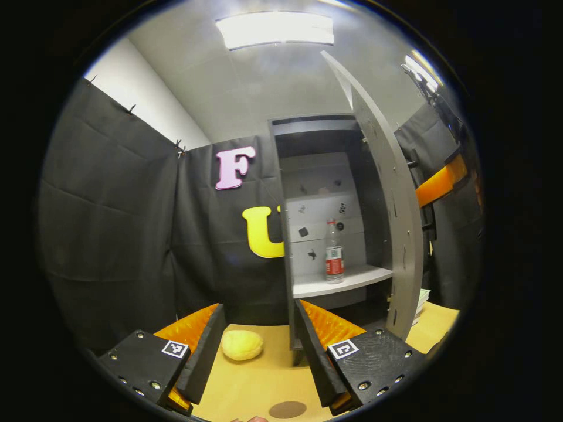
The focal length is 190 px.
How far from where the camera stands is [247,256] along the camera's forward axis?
3.137ft

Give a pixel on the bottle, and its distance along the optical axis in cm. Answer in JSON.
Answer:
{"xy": [334, 252], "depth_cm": 56.4}

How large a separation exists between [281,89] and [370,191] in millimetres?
2362

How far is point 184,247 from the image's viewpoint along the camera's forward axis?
102.9 centimetres

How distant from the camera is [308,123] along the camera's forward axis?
60.4cm

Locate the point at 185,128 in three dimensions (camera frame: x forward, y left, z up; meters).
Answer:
(2.220, 1.370, 1.395)

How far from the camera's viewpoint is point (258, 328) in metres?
0.811

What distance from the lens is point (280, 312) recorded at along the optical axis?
2.805 ft

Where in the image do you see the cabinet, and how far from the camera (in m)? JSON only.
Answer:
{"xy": [319, 140], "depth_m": 0.689}

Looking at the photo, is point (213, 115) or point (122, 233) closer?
point (122, 233)

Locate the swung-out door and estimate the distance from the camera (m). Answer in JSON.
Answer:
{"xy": [392, 217], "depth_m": 0.492}

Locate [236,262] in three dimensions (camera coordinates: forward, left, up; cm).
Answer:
(95.2, 24.1, -32.0)

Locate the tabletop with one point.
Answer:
(260, 381)

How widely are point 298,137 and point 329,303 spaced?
799 millimetres

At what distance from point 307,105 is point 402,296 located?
9.448 feet

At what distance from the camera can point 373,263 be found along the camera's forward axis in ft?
2.196

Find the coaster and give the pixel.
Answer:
(287, 409)

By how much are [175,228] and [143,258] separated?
330mm

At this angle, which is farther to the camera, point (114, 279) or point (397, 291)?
point (114, 279)

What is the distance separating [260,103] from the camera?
2.355m

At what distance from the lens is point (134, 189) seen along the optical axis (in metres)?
0.878

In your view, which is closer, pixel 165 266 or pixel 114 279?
pixel 114 279
